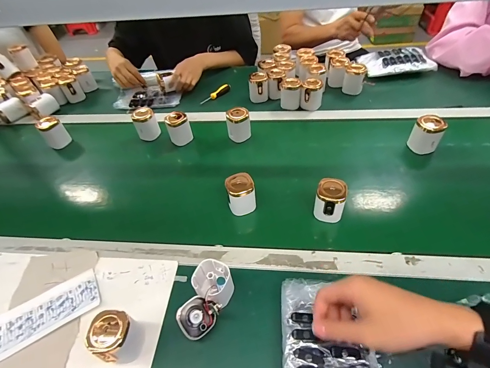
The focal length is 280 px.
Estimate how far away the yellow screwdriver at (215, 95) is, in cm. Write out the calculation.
Edges: (200, 103), (230, 85)
Actual span parallel to the image plane: about 11.3 cm
Span in the image = sqrt((230 - 200)^2 + (103 - 85)^2) = 35 px
Depth = focal length * actual span / span in the image = 280 * 11.3 / 35 = 90.4 cm
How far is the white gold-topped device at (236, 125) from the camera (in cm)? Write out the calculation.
Edges: (238, 107), (238, 143)
Actual span parallel to the image plane: about 9.5 cm
Span in the image = 143 - 107 = 36 px
Depth = focal length * actual span / span in the image = 280 * 9.5 / 36 = 73.9 cm
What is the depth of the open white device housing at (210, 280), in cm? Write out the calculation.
Edges: (193, 272), (233, 292)
Actual span parallel to the image plane: about 7.3 cm
Span in the image = sqrt((233 - 193)^2 + (292 - 272)^2) = 45 px
Depth = focal length * actual span / span in the image = 280 * 7.3 / 45 = 45.4 cm
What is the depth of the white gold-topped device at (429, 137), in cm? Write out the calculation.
Edges: (436, 115), (416, 153)
Actual span parallel to the image plane: about 10.2 cm
Span in the image = sqrt((436 - 416)^2 + (153 - 115)^2) = 43 px
Depth = focal length * actual span / span in the image = 280 * 10.2 / 43 = 66.4 cm
